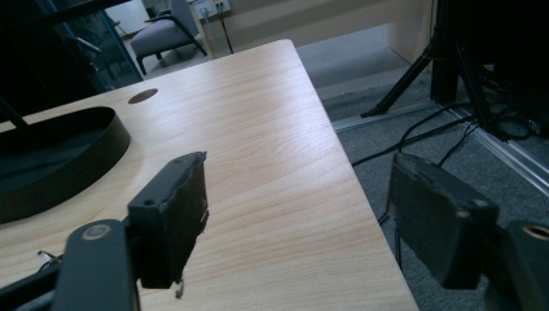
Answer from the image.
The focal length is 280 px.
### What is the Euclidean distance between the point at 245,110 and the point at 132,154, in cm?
12.9 cm.

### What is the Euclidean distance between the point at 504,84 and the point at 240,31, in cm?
111.9 cm.

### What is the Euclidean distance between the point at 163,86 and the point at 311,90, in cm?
27.8 cm.

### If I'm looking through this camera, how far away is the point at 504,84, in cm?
108.0 cm.

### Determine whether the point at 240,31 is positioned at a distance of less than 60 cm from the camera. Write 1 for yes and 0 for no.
0

